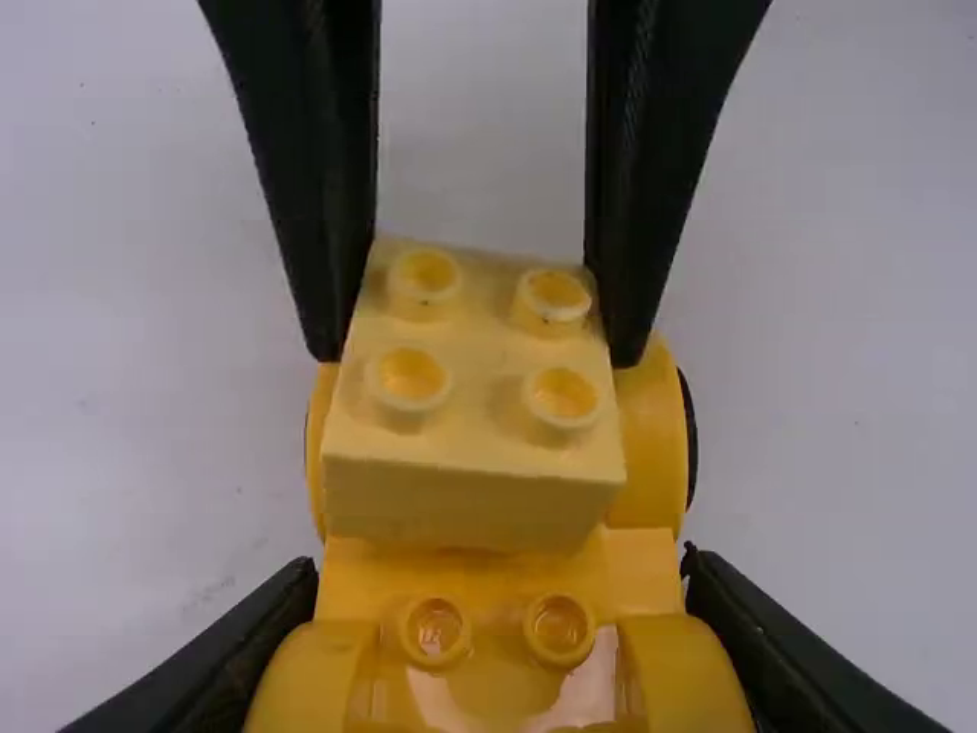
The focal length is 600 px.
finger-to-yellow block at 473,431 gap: 1.5 inches
